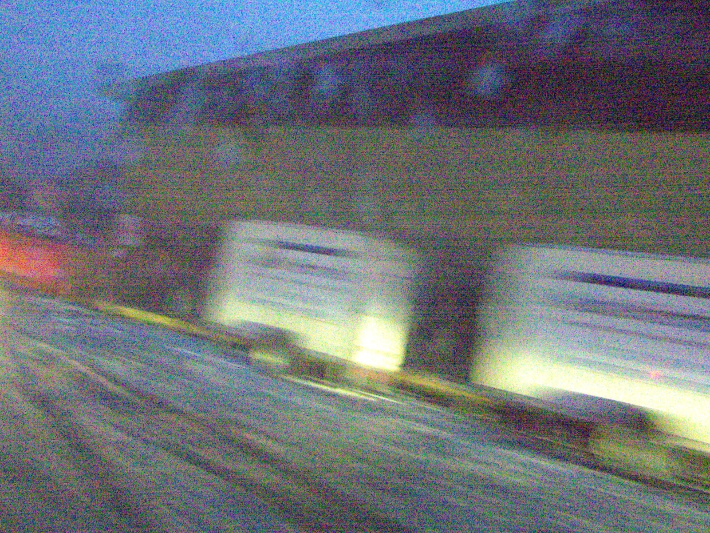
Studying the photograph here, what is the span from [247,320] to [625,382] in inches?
209

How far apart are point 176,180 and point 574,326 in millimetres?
9664

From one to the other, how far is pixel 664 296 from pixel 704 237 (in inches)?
92.5

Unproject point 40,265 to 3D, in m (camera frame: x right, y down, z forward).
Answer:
(-9.98, -0.03, 13.66)

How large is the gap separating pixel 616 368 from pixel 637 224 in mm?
2840

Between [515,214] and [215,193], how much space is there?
22.2 ft

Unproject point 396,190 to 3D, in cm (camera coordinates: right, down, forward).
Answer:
(78, -139, 845)

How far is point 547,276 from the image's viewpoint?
17.6 feet

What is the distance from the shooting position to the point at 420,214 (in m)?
8.16

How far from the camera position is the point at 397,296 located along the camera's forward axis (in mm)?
6642

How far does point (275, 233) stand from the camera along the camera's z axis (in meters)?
7.19

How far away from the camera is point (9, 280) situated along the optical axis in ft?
46.8

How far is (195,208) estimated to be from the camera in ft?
35.0

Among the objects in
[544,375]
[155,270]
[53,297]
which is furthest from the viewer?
[53,297]

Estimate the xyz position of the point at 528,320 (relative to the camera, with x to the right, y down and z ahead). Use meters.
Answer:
(2.12, 0.64, 5.39)

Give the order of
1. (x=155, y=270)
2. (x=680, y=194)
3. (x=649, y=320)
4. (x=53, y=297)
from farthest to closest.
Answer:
(x=53, y=297)
(x=155, y=270)
(x=680, y=194)
(x=649, y=320)

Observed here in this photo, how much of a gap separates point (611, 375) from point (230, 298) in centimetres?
565

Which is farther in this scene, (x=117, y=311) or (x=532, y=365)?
(x=117, y=311)

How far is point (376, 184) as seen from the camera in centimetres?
861

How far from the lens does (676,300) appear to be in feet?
15.6

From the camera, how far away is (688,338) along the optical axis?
183 inches

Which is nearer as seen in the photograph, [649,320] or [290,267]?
[649,320]
